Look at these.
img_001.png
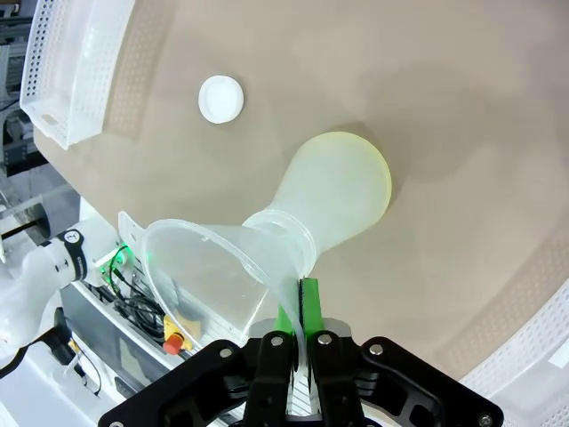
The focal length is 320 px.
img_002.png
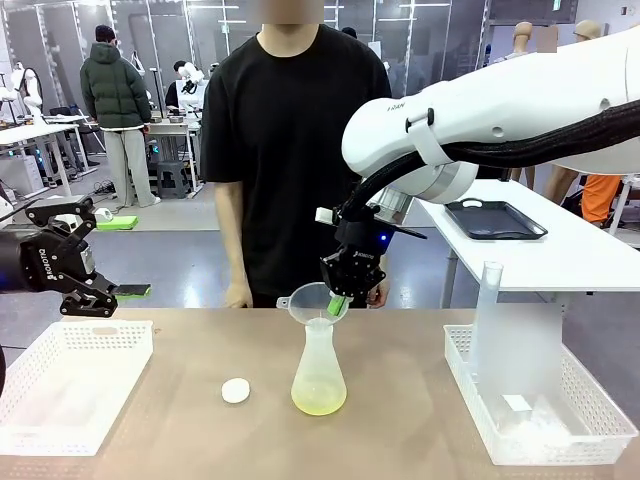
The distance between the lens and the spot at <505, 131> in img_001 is 0.24 metres.
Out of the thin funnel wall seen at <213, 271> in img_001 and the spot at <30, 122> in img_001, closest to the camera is the thin funnel wall seen at <213, 271> in img_001.
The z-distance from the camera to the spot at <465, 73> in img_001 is 0.24 metres.
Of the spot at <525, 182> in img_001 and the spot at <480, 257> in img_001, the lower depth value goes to the spot at <525, 182> in img_001.
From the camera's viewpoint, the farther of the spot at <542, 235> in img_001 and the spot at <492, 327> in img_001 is the spot at <492, 327> in img_001.
